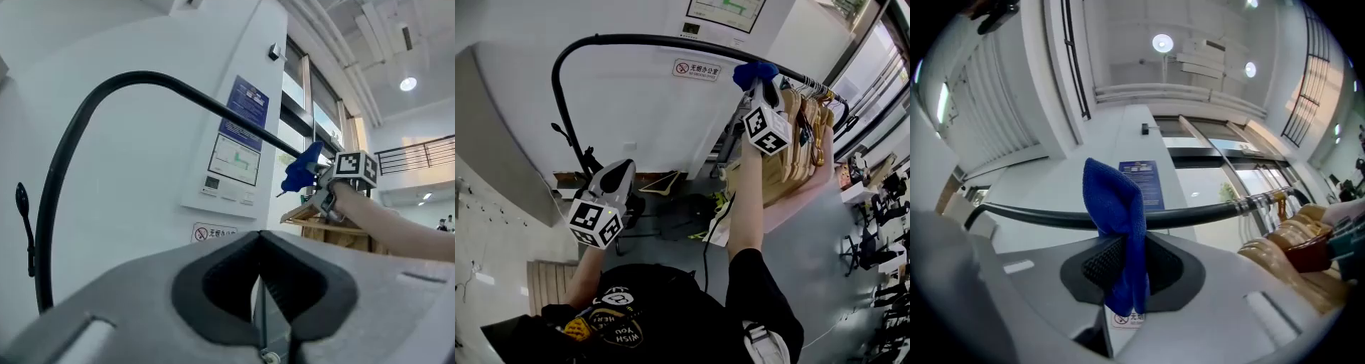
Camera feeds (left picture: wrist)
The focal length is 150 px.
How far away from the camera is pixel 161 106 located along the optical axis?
2.160 ft

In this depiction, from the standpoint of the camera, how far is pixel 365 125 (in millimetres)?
3405

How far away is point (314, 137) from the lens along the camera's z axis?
1.733 metres

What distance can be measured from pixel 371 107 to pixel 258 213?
17.106ft

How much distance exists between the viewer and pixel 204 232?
2.451ft

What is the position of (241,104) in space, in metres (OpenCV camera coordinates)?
(0.077, -0.472, 0.857)

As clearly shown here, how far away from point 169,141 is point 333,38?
3.780 meters

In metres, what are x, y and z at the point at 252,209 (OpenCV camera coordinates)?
(0.134, 0.157, 0.846)

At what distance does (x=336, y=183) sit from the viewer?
27.7 cm

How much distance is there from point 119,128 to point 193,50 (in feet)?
2.064

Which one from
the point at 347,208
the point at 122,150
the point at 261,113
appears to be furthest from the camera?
the point at 261,113

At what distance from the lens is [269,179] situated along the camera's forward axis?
0.928 m

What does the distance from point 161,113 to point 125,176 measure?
0.322 m

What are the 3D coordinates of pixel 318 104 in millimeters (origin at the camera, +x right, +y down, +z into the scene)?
(1775, -1541, 2400)

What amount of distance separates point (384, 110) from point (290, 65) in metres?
4.256

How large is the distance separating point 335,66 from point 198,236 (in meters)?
4.099

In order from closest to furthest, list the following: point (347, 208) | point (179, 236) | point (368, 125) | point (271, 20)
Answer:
point (347, 208), point (179, 236), point (271, 20), point (368, 125)

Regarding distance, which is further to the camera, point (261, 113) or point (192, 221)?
point (261, 113)

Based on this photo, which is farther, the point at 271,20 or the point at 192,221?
the point at 271,20

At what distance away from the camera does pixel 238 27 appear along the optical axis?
90.5 cm

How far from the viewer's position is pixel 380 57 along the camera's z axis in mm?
1822

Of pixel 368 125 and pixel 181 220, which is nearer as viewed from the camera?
pixel 181 220

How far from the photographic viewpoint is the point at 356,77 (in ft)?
7.628
